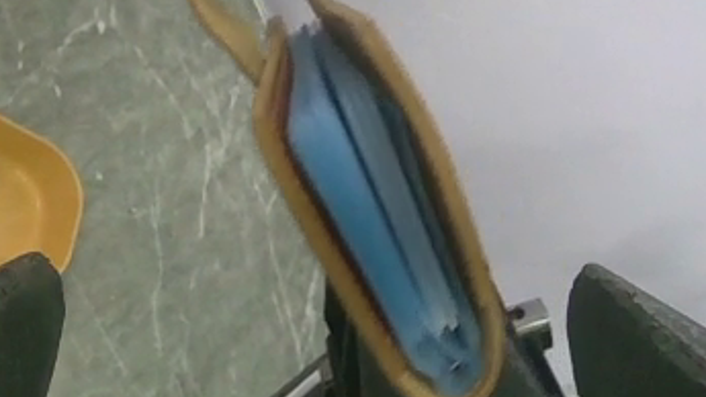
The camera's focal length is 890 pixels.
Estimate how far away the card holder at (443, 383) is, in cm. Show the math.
Real size ≈ 3.1 cm
Edge pixels: (285, 199), (436, 125)
Apparent size = √((436 − 285)² + (199 − 125)²) = 168 px
Distance = focal length × real size ÷ apparent size = 890 × 3.1 ÷ 168 = 16.4 cm
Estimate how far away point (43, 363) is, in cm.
14.0
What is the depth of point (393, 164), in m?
0.16
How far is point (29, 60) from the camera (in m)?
0.62
